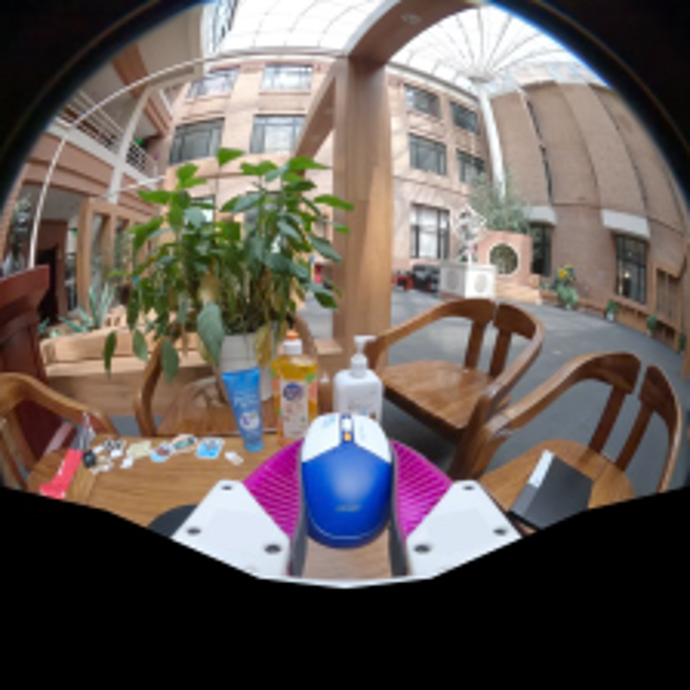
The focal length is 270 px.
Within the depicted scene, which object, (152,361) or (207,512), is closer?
(207,512)

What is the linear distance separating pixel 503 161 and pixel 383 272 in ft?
29.176

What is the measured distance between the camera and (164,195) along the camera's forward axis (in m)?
0.529

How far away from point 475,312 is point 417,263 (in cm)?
654.0

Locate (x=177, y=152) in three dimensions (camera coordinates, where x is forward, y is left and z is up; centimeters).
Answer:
(478.7, 468.8, 534.0)

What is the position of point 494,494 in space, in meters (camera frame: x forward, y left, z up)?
(0.495, -0.357, -0.360)

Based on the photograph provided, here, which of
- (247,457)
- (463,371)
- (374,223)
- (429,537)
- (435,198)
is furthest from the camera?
(435,198)

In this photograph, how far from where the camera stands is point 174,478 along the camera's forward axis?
34.9 centimetres

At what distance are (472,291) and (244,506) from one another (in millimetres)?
5864

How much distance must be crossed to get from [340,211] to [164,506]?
170.6 centimetres

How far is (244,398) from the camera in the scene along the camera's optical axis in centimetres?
42.9

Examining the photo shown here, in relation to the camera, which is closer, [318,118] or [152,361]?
[152,361]

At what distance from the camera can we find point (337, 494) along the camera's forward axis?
11.4 cm

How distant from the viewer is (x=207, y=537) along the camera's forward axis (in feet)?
0.205

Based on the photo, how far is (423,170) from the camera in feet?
21.351

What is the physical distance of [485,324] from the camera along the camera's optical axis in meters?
1.227

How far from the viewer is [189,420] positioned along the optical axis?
79.4 centimetres

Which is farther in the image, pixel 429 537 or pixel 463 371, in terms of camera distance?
pixel 463 371

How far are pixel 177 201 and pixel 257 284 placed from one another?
0.427 metres

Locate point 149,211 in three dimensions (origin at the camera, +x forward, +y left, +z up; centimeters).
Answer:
(485.1, 506.6, 344.2)

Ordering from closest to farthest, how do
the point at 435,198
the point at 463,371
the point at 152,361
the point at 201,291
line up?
the point at 201,291, the point at 152,361, the point at 463,371, the point at 435,198

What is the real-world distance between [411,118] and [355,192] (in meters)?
7.658

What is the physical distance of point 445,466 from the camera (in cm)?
109.6
